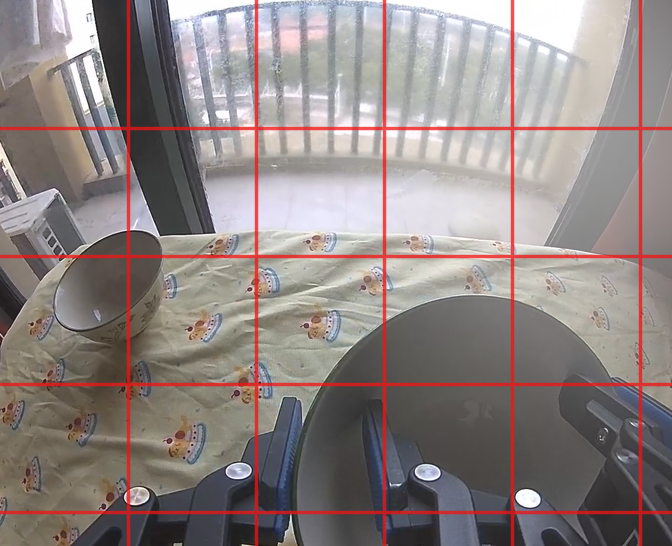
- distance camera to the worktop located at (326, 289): 34.3 cm
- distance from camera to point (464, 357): 11.8 cm
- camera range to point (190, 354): 28.5 cm
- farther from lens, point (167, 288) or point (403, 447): Point (167, 288)
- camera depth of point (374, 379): 10.8 cm
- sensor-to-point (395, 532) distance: 5.7 cm
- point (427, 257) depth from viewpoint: 38.3 cm
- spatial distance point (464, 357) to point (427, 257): 27.6 cm
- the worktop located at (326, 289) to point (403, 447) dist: 26.1 cm
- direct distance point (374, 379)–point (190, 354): 23.4 cm
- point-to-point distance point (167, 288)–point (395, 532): 35.4 cm
